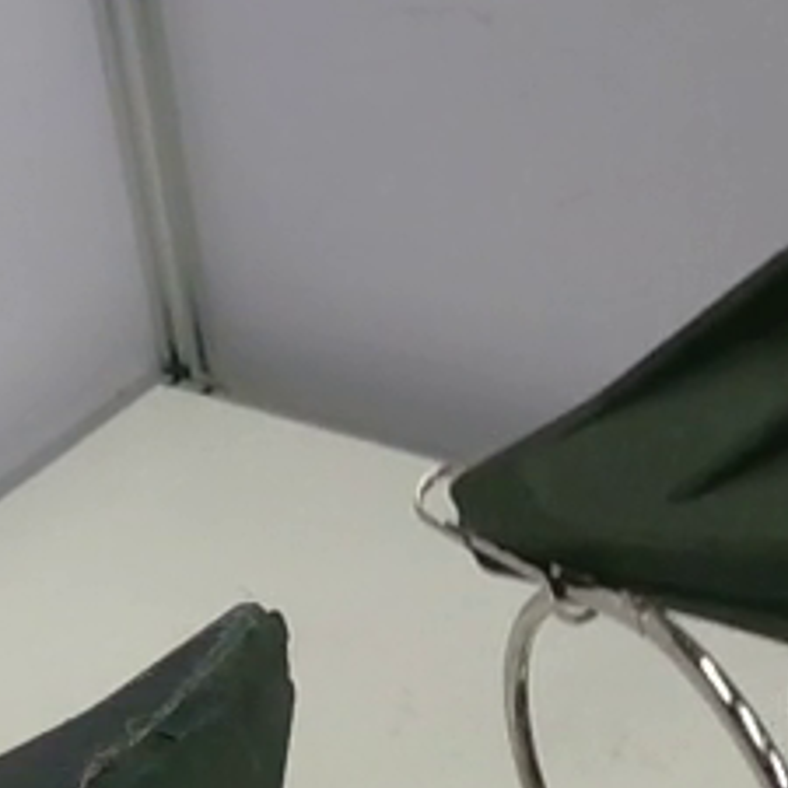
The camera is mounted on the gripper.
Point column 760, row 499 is 39cm above the table.
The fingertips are 42cm off the table.
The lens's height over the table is 52cm.
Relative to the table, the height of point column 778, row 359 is 40cm.
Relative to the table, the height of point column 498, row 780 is 0cm.
